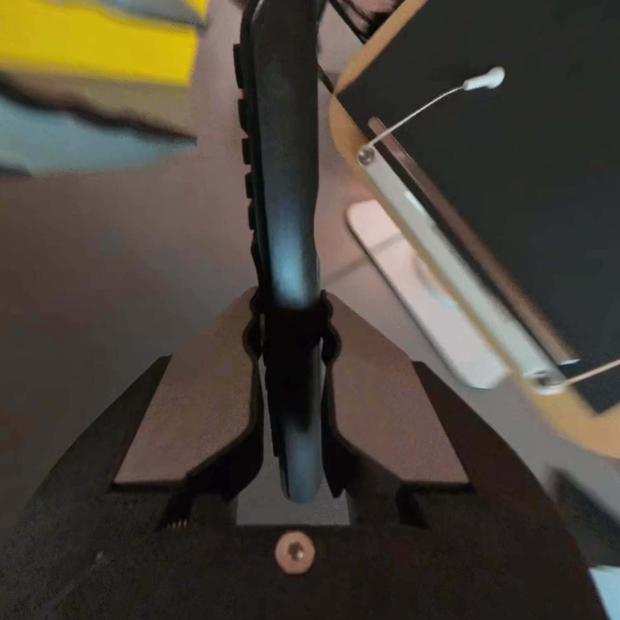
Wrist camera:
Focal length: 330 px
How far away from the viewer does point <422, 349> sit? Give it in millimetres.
312 mm

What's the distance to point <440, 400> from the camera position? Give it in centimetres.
8.2 cm

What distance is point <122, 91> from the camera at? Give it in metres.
0.304 m

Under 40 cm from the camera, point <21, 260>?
yes

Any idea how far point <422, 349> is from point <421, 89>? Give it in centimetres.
20.5 cm

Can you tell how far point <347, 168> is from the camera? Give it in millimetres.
404 mm

